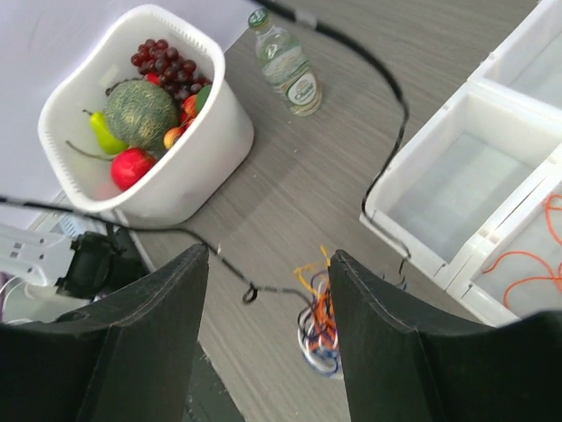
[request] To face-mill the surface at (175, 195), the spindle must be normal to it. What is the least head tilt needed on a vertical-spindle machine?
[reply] 80°
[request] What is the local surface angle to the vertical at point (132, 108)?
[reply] 55°
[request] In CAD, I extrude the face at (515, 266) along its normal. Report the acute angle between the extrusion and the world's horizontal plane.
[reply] 89°
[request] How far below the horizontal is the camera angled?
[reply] 58°
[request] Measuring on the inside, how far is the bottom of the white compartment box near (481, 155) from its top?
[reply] 3.0 inches
